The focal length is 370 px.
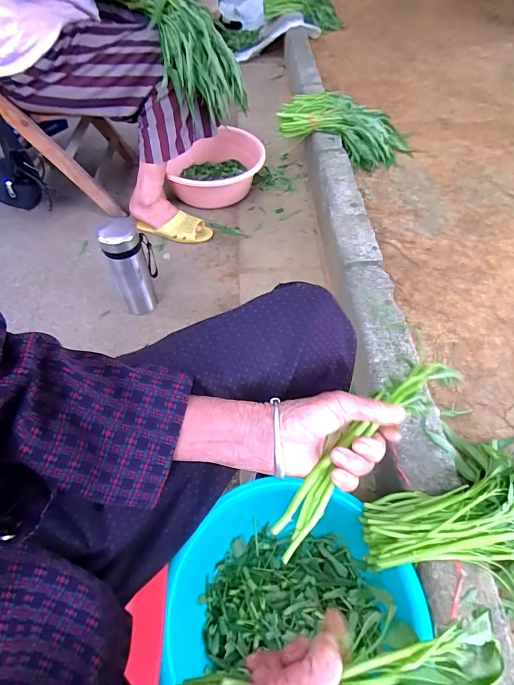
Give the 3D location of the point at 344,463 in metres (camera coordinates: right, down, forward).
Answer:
(0.069, 0.096, 0.294)

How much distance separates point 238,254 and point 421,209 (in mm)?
536

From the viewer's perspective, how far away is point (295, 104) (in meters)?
1.193

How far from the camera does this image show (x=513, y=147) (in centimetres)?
123.8

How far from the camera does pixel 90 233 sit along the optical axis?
108.5 centimetres

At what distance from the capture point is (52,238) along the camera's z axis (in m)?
1.086

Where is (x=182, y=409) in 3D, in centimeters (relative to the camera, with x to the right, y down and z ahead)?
(-5.7, 5.2, 28.6)

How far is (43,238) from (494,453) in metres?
1.214

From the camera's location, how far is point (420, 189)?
1.103 m

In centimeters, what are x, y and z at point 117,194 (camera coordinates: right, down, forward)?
(-45.2, -47.8, 120.0)

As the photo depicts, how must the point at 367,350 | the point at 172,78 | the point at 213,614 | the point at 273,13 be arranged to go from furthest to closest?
the point at 273,13 > the point at 172,78 > the point at 367,350 > the point at 213,614

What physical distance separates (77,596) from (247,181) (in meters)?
1.093

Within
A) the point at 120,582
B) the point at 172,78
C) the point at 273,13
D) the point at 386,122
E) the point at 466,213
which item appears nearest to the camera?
the point at 120,582

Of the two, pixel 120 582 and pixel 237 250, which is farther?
pixel 237 250

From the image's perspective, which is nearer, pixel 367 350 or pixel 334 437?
pixel 334 437

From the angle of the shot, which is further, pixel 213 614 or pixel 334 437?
pixel 213 614

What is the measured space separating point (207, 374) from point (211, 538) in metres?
0.377

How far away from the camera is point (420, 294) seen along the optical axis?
2.858ft

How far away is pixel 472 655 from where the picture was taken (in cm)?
26.6

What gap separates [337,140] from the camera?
112.7 cm

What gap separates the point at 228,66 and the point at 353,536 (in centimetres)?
102.7

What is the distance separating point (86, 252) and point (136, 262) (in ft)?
1.105

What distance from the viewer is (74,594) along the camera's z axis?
0.880 ft
